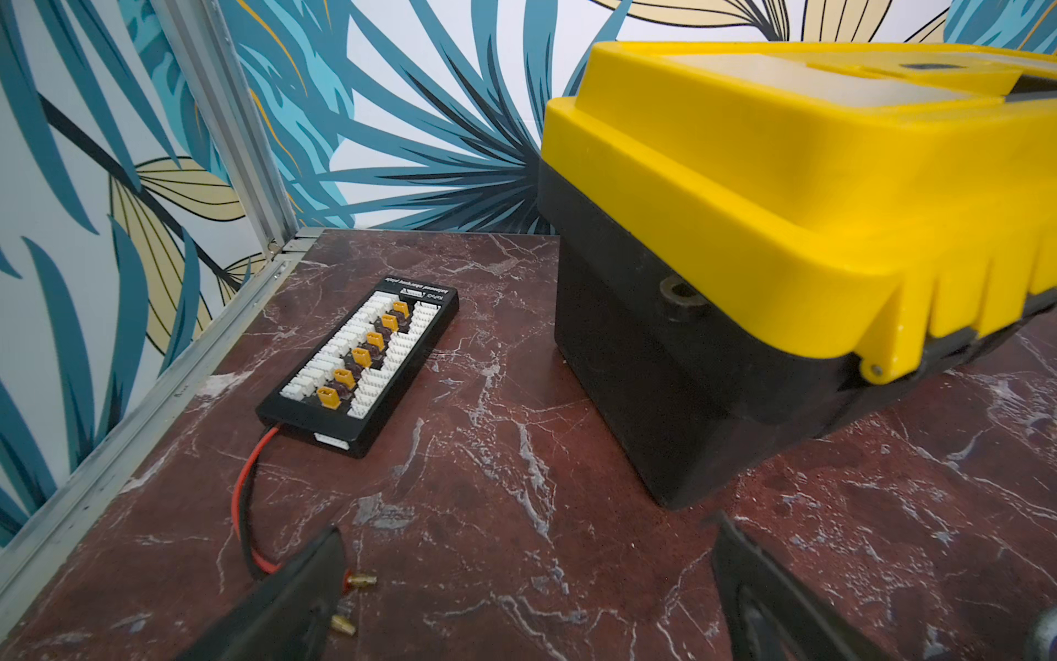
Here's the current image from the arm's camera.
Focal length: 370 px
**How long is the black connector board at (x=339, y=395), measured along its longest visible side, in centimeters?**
14.1

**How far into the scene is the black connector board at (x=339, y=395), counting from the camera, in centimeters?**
22.8

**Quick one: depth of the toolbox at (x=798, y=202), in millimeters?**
97

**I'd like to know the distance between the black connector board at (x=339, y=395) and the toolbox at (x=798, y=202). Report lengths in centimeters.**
23.9

